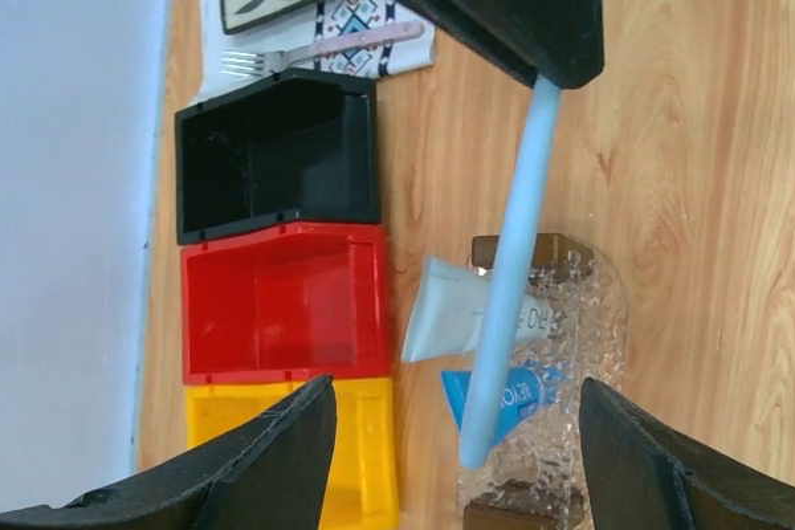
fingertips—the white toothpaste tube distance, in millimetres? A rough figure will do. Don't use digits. One hundred twenty-four millimetres.
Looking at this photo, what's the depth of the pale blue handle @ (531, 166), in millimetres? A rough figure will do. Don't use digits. One hundred forty-five millimetres.
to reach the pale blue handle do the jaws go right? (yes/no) Yes.
